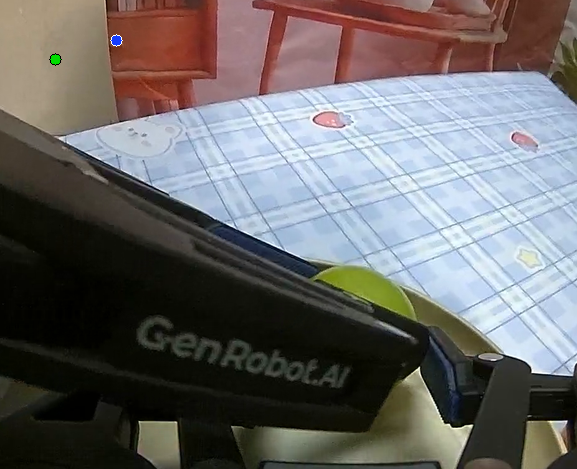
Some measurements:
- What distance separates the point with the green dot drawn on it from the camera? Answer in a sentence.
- It's about 30.4 inches away.
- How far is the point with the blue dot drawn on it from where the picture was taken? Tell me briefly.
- Roughly 29.5 inches.
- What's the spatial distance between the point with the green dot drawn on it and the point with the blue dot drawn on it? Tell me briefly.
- Somewhere around 5.6 inches.
